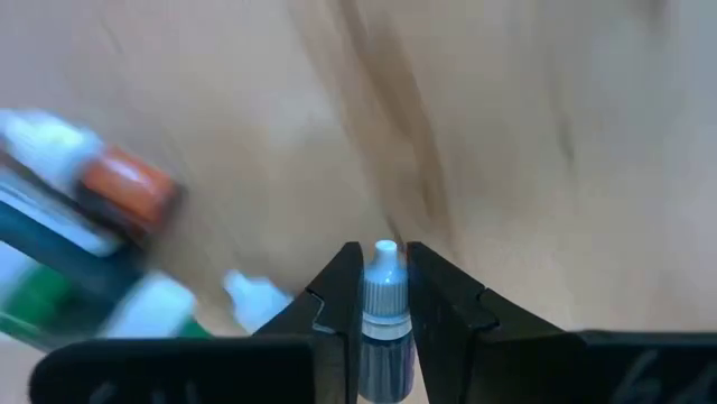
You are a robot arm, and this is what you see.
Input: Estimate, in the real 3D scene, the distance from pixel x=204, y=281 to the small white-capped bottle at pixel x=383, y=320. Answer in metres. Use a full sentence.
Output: Going straight from pixel x=204, y=281 to the small white-capped bottle at pixel x=383, y=320 covers 0.065 m.
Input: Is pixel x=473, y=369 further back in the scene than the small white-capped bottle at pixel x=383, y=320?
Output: No
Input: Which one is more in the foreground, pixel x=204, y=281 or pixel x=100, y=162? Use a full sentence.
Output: Between pixel x=204, y=281 and pixel x=100, y=162, the one closer to the camera is pixel x=100, y=162.
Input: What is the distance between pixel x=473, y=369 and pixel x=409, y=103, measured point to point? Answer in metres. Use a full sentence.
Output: A string stretched from pixel x=473, y=369 to pixel x=409, y=103 would measure 0.068 m.
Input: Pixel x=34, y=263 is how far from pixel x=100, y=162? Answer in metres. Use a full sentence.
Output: The actual distance between pixel x=100, y=162 and pixel x=34, y=263 is close to 0.029 m.
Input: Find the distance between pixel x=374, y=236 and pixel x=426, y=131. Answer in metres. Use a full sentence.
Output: The direct distance between pixel x=374, y=236 and pixel x=426, y=131 works out to 0.036 m.
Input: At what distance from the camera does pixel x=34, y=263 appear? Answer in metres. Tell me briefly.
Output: The camera depth at pixel x=34, y=263 is 0.088 m.
